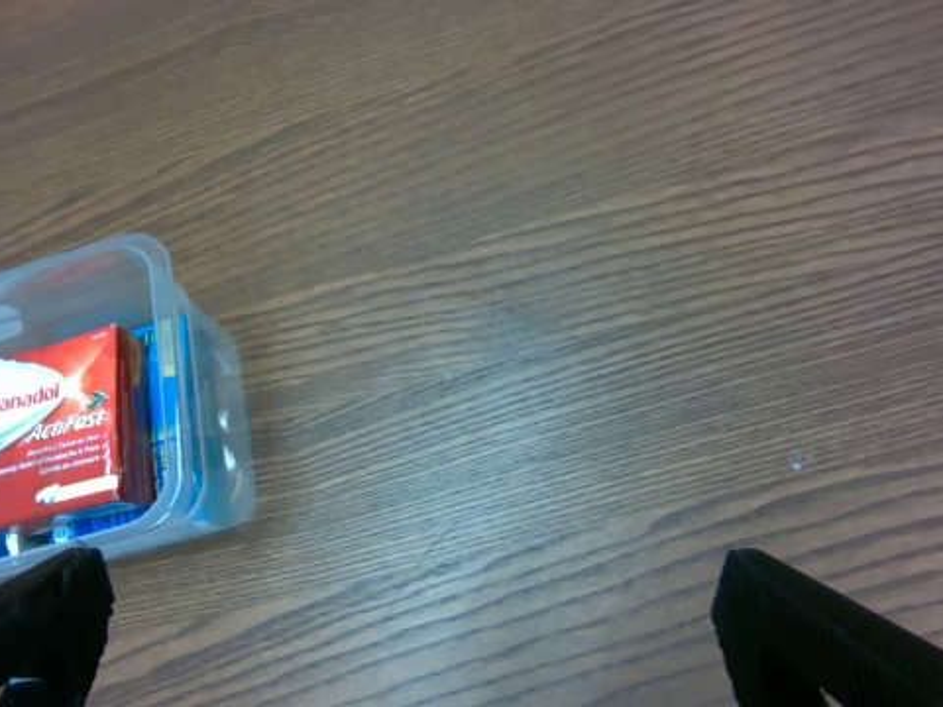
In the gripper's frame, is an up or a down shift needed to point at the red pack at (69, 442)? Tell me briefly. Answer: The gripper should go down.
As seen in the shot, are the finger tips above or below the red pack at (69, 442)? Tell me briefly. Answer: The finger tips appear below the red pack at (69, 442) in the shot.
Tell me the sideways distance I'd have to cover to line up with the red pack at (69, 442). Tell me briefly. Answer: 15.4 cm to the left, more or less.
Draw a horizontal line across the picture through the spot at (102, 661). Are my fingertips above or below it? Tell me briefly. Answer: The fingertips appear above the spot at (102, 661) in the picture.
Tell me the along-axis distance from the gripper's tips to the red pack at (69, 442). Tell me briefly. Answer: 17.4 cm forward.
